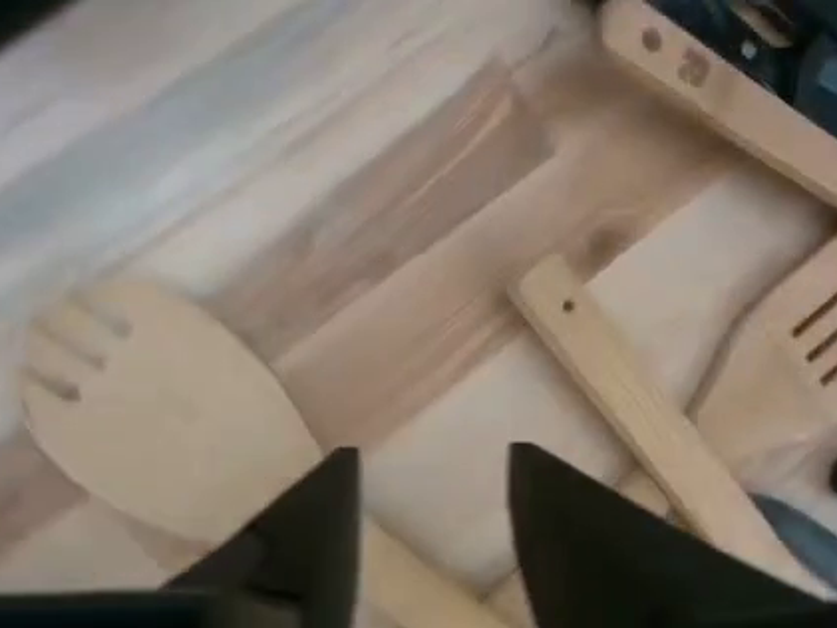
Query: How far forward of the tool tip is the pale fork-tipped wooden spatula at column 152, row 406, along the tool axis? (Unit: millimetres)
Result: 80 millimetres
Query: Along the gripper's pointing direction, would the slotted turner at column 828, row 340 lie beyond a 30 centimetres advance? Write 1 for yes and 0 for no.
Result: 0
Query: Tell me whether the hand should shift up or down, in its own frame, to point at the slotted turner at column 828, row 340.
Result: down
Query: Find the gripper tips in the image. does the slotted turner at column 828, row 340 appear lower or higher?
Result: higher
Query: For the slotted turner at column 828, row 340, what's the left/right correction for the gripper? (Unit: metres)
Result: 0.170 metres to the right
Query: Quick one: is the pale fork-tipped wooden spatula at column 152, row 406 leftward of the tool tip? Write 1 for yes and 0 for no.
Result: 1
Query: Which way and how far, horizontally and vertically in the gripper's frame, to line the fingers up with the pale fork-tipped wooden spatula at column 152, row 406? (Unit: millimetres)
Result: 80 millimetres to the left; 23 millimetres down
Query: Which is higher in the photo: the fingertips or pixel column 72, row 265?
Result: pixel column 72, row 265
